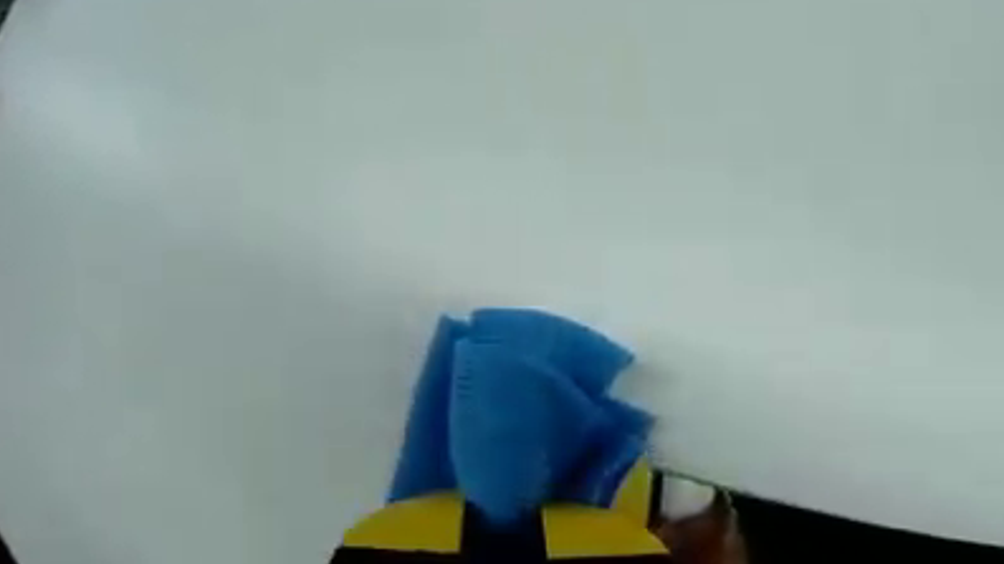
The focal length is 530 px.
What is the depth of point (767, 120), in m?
0.132
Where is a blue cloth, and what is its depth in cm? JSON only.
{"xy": [514, 423], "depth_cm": 10.2}
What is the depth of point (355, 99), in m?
0.171
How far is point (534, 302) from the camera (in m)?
0.142
